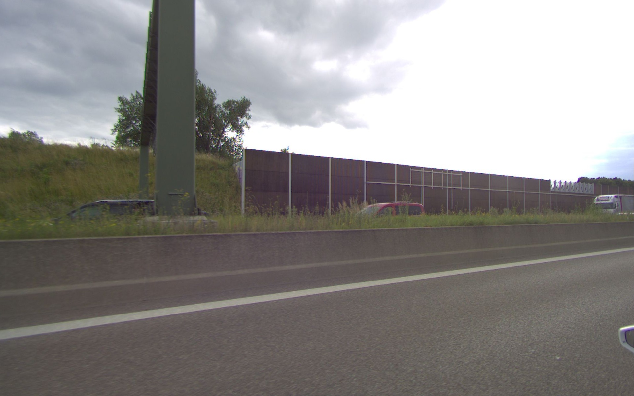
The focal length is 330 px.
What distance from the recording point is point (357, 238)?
22.5ft

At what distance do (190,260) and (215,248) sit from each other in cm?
43

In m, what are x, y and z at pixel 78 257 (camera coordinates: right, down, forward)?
(-3.31, 0.76, 4.47)

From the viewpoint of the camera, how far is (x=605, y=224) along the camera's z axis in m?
13.2

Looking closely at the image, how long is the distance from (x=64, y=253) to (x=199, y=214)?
7.80 ft

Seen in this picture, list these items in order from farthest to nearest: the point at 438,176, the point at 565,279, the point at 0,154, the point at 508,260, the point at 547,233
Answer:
1. the point at 438,176
2. the point at 0,154
3. the point at 547,233
4. the point at 508,260
5. the point at 565,279

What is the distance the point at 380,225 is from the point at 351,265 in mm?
1364

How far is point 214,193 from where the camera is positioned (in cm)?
3527

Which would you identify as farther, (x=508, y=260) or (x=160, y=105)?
(x=508, y=260)

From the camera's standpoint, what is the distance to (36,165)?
30.4m

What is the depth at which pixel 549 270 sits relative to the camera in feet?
24.1

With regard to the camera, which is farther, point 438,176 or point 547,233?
point 438,176

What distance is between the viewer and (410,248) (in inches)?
300

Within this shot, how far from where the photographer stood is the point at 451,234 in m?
8.42

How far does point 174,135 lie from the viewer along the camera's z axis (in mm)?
6937

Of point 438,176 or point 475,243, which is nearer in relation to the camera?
point 475,243

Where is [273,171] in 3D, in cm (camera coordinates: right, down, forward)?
(-469, -292, 3361)

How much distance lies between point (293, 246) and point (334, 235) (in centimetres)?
92

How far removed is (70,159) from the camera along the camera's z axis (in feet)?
106

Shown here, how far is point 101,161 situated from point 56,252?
117 ft

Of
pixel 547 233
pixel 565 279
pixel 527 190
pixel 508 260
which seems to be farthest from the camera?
pixel 527 190

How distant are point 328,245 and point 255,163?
27.2 m

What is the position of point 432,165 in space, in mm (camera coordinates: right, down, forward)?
(15853, -4679, 45669)
